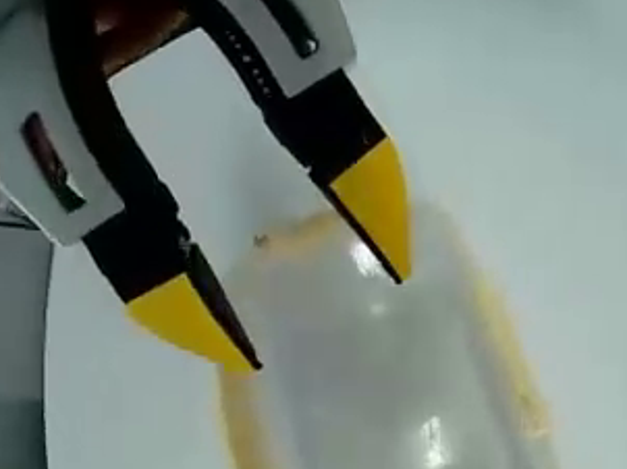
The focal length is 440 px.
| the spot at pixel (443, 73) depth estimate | 34.7 cm |
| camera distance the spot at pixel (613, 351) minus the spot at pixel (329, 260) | -8.5 cm |
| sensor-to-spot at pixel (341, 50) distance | 10.2 cm |
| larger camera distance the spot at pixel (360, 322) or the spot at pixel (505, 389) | The spot at pixel (360, 322) |
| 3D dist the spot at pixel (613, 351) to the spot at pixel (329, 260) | 17.9 cm |
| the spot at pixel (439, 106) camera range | 32.4 cm |
